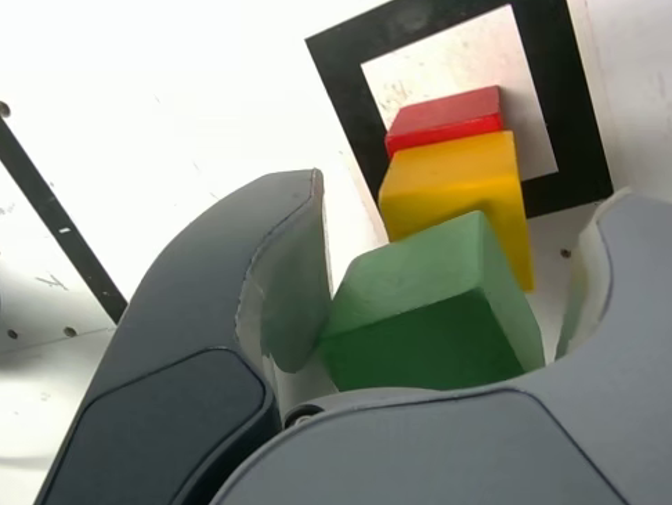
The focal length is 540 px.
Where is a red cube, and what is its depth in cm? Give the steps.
Pixel: (445, 119)
Endpoints: (387, 134), (501, 106)
Span in the image = √((501 - 387)² + (134 - 106)²) = 117 px
True span ≈ 4.0 cm
Distance from the camera = focal length × true span / span in the image = 540 × 4.0 / 117 = 18.5 cm
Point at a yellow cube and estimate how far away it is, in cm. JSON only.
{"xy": [454, 183], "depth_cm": 15.6}
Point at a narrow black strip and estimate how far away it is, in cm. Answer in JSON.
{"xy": [39, 205], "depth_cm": 30.6}
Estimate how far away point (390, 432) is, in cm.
5.8
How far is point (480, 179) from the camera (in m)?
0.15
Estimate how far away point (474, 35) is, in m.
0.21
